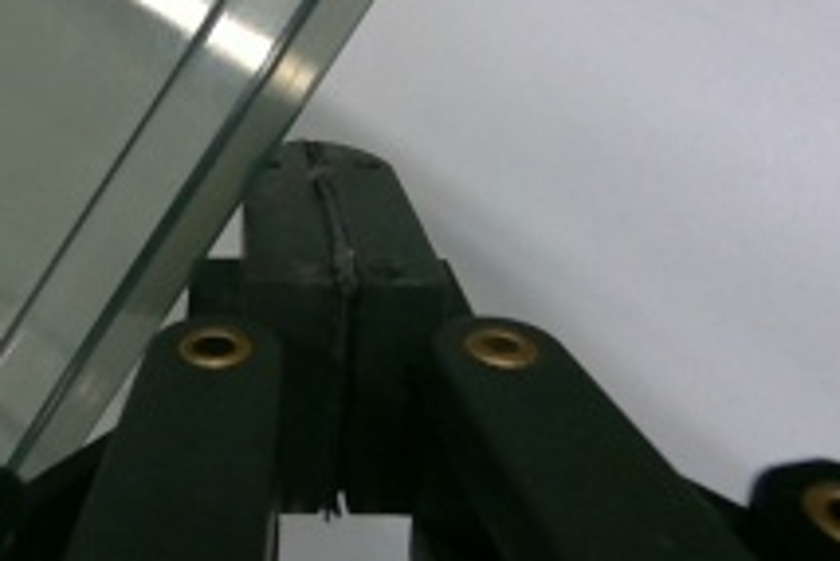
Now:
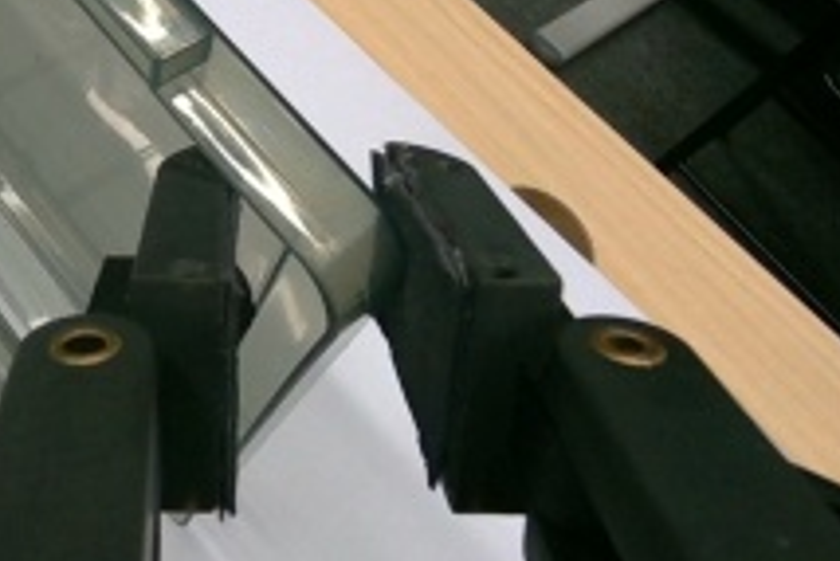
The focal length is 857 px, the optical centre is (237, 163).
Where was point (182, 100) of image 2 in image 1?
moved
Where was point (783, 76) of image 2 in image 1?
out of view
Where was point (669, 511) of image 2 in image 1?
on the gripper
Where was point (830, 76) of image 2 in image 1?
out of view
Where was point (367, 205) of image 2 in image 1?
on the gripper
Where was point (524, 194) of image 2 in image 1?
out of view
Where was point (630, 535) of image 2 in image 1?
on the gripper
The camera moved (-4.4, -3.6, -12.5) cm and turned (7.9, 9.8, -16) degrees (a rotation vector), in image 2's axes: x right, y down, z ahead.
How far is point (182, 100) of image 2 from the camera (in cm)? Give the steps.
Match in image 1: it moved, so can't triangulate
Depth by eye ≈ 9.9 cm
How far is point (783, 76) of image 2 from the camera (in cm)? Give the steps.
Match in image 1: out of view, so can't triangulate
Depth by eye ≈ 94.3 cm
